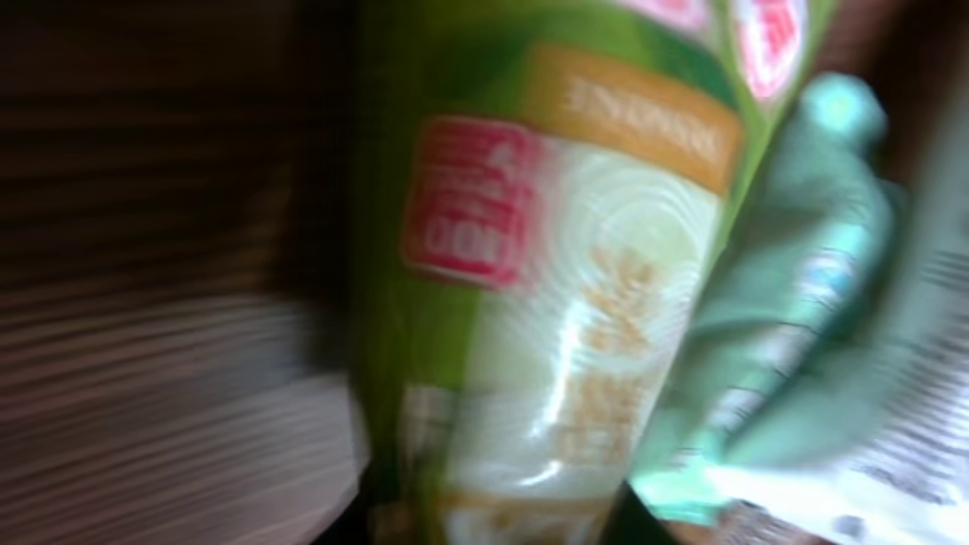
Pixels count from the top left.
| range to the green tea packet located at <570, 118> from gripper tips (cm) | 6.5 |
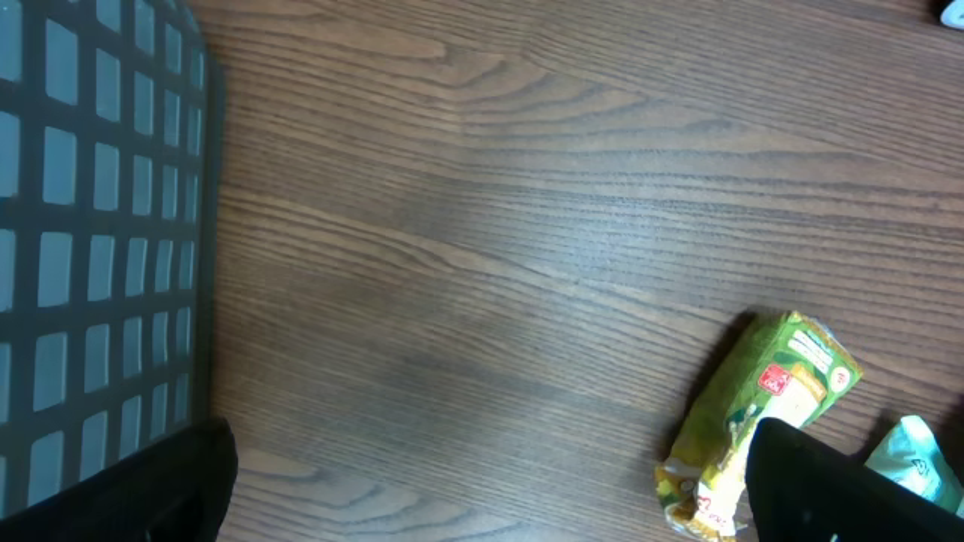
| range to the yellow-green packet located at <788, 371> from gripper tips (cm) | 23.4 |
